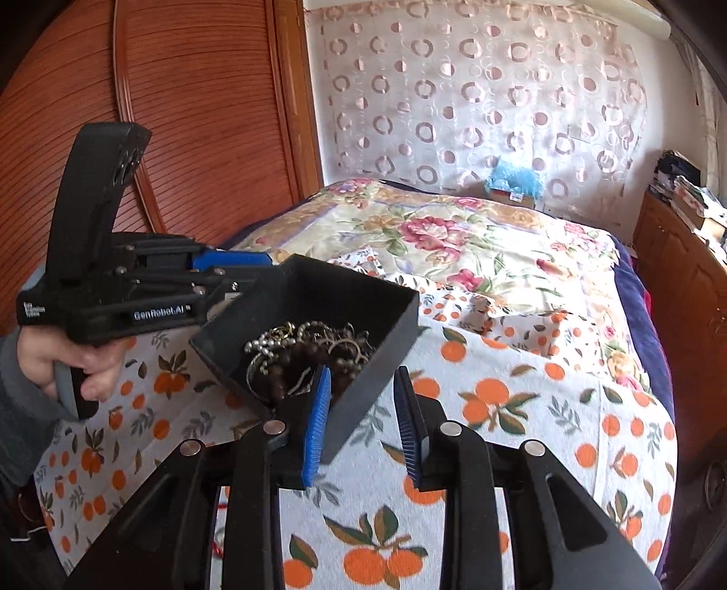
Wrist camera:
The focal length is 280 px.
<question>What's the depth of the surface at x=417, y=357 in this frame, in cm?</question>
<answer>22.4 cm</answer>
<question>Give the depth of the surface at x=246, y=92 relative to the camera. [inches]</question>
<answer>31.7 in</answer>
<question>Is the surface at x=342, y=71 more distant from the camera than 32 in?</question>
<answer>Yes</answer>
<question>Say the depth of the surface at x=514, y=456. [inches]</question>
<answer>2.6 in</answer>
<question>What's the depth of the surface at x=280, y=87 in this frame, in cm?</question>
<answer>91.9 cm</answer>
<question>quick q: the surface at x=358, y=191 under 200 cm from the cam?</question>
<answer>Yes</answer>
